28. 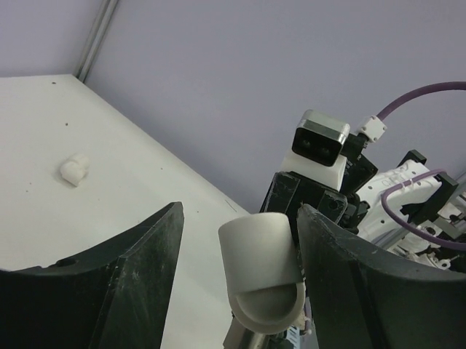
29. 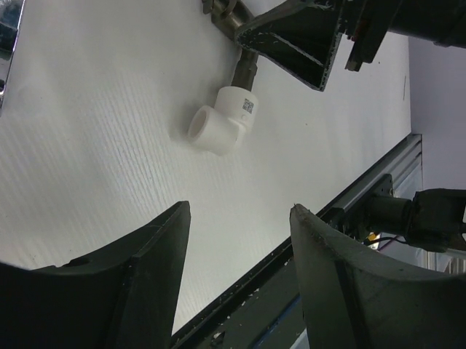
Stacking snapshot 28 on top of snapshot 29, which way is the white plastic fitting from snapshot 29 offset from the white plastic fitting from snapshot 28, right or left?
Right.
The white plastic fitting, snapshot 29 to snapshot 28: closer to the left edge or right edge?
Left edge.
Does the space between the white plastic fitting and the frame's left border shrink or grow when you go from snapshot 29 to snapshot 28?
Shrink.
